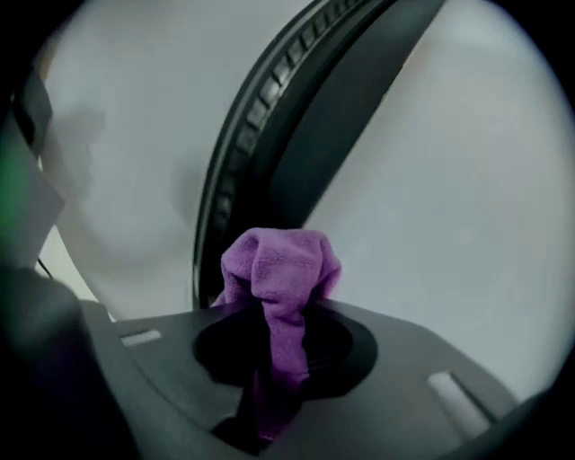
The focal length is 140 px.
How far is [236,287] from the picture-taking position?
0.270ft
